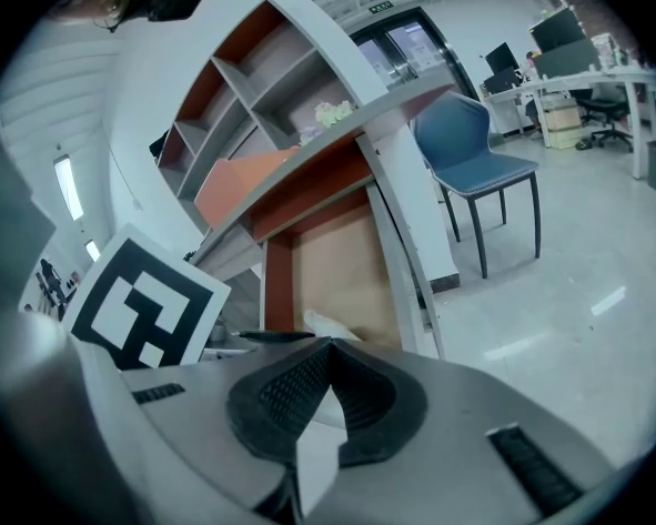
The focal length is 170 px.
[INFO] true distance the blue chair at (475,163) to the spot at (232,273): 1075 mm
[INFO] true distance the spot at (355,199) to the spot at (229,171): 188 mm
[INFO] true distance the spot at (361,301) to the spot at (203,268): 395 mm
